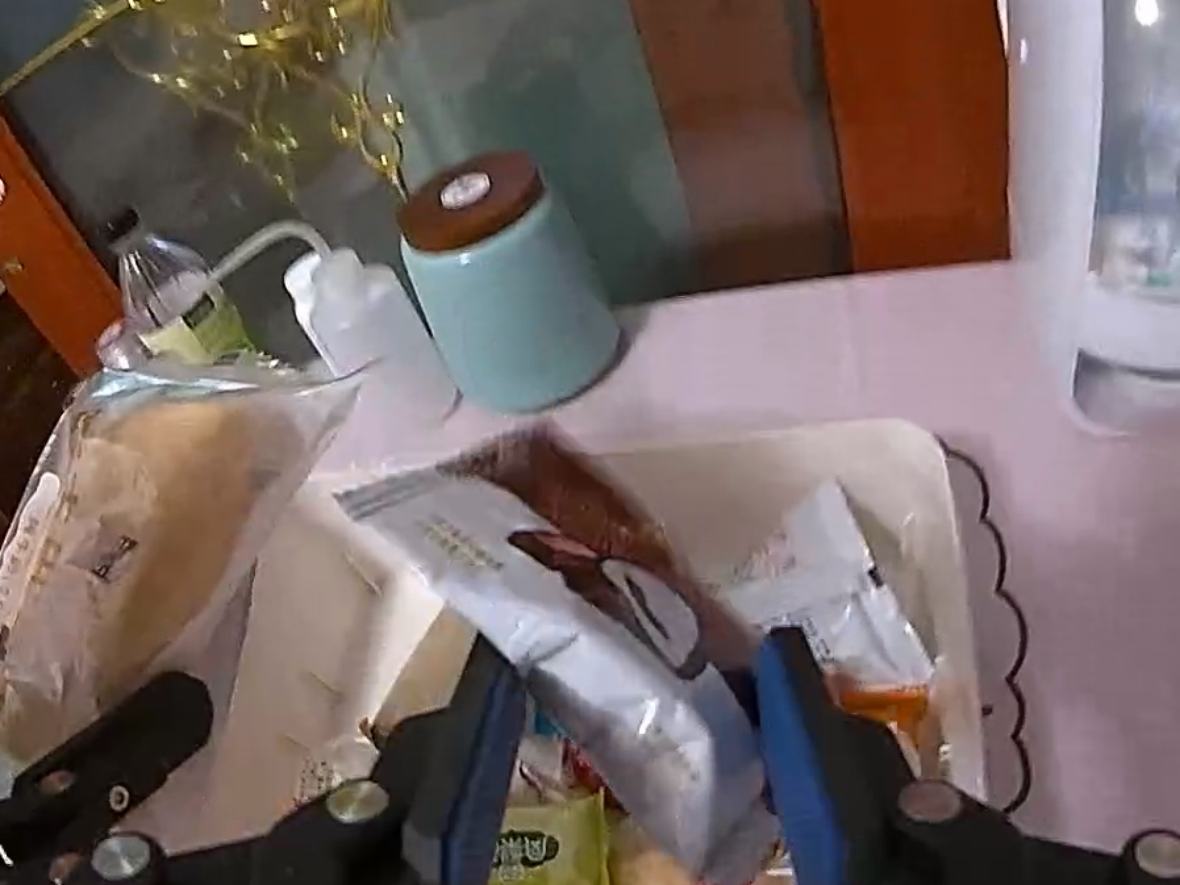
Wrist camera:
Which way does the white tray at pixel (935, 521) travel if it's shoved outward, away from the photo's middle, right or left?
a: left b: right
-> b
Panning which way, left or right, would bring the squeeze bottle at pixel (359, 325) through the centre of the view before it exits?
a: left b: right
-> a
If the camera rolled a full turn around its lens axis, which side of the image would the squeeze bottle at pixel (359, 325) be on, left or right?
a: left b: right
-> a
